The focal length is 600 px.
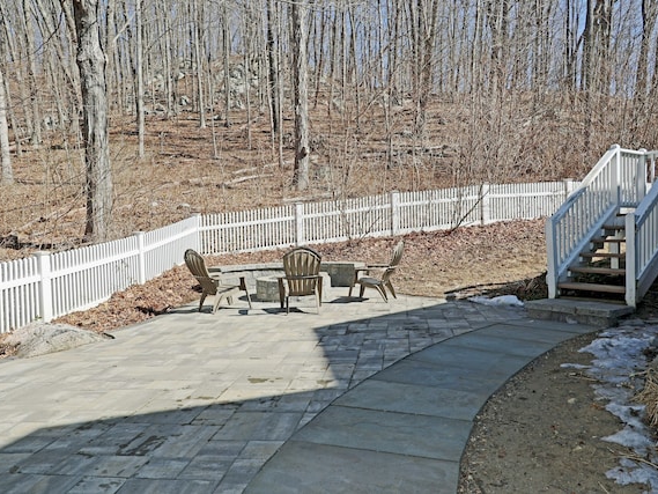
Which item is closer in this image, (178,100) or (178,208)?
(178,208)

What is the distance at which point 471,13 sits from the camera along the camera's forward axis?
1171 inches

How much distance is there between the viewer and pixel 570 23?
33261 mm

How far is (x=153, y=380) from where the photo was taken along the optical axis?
5520 mm

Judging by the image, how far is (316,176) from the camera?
75.7ft

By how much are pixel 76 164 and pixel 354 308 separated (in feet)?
52.5

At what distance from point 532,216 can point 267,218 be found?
8.65 meters

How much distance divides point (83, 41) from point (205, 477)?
1151 cm

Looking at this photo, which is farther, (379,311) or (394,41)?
(394,41)

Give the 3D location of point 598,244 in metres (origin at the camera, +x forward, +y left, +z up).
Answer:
(9.07, -4.06, 0.03)

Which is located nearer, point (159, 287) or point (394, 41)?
point (159, 287)

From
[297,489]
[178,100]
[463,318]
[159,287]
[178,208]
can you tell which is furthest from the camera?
[178,100]

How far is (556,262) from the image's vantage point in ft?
27.2

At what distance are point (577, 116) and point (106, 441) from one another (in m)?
23.6

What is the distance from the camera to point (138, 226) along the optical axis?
53.0 feet

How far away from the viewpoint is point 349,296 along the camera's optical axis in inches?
384

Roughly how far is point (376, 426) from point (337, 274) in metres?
6.97

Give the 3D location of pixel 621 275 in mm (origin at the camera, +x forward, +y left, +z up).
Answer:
(8868, -4307, -426)

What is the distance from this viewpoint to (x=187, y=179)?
936 inches

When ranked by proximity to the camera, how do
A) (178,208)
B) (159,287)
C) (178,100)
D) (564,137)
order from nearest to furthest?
(159,287) < (178,208) < (564,137) < (178,100)

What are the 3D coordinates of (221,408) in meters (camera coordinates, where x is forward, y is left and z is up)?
(4.65, 0.84, -1.26)

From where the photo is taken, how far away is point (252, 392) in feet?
16.5

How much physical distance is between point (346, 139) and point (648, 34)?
13.5m
